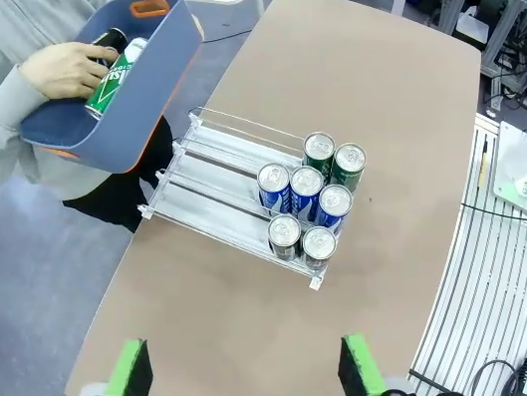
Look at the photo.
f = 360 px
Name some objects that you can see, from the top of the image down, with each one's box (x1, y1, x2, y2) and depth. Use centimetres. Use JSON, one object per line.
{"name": "white wire rack", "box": [138, 108, 326, 290], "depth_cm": 71.3}
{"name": "blue soda can", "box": [257, 164, 291, 213], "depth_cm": 55.4}
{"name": "blue soda can", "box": [290, 167, 324, 222], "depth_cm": 54.6}
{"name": "blue soda can", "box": [316, 185, 353, 234], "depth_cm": 53.1}
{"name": "silver soda can", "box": [268, 214, 301, 261], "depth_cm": 54.7}
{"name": "silver soda can", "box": [302, 226, 337, 271], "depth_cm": 53.4}

